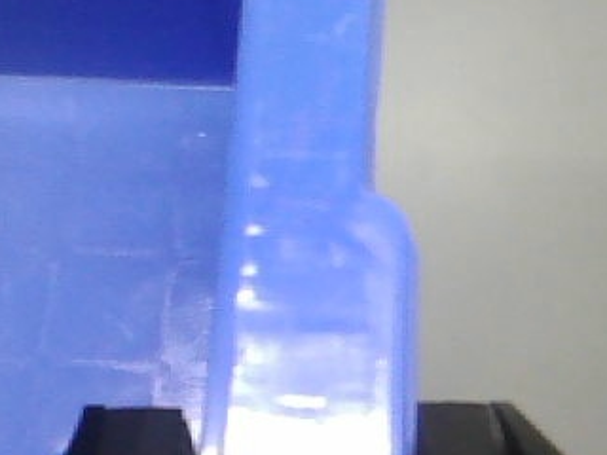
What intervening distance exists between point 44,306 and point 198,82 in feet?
0.286

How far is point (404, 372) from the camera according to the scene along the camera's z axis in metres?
0.098

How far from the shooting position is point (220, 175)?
293mm

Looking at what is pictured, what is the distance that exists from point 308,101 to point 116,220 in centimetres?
19.2

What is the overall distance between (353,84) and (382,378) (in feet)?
0.111

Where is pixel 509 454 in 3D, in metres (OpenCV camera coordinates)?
(0.022, 0.024, 0.102)

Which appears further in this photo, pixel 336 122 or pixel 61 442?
pixel 61 442

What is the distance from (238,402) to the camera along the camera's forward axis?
95 millimetres

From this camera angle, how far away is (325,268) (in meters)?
0.100

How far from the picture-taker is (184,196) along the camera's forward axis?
29.1cm

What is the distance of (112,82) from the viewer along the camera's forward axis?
30.8cm

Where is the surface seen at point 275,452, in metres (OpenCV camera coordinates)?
(-0.003, 0.022, 0.094)

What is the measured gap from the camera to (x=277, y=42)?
0.110 meters

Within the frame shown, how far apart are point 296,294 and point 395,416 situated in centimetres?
1.6

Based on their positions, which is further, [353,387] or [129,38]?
[129,38]

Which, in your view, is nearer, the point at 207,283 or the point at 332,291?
the point at 332,291

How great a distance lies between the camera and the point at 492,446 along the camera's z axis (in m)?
0.104

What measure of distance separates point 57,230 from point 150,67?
6.0cm

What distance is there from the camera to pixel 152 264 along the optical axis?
0.285m

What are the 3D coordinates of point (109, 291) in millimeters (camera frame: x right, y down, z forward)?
(-59, 19, 282)
